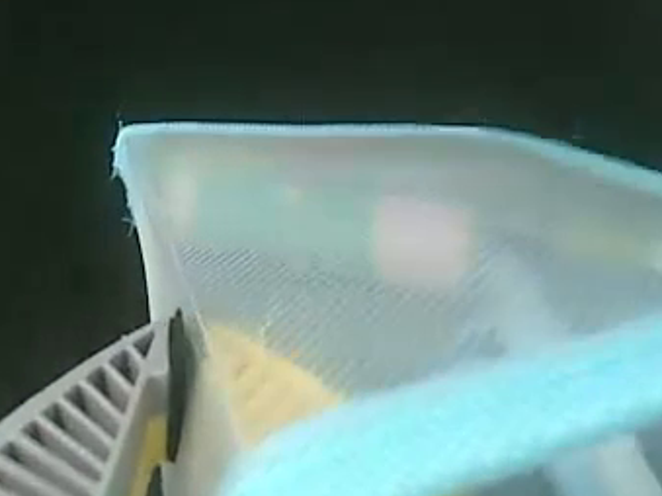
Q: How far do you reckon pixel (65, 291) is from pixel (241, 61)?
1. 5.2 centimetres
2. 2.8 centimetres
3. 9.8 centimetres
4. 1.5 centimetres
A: 3
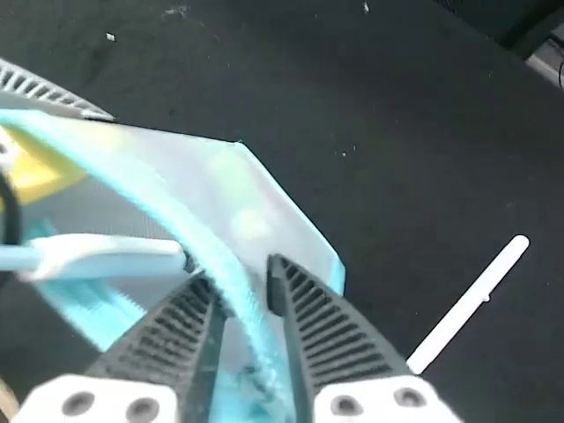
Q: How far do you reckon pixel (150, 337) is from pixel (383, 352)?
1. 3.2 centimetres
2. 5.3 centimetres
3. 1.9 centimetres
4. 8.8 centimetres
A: 2
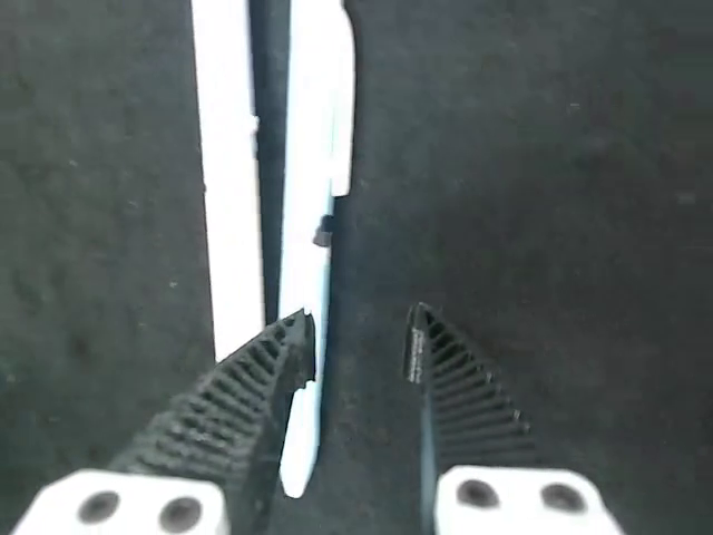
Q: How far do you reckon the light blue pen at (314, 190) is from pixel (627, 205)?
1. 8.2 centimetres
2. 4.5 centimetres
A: 1
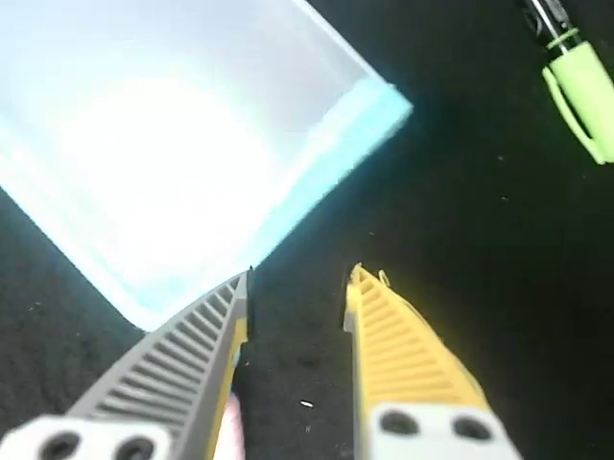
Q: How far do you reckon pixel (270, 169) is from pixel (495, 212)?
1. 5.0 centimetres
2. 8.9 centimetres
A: 2
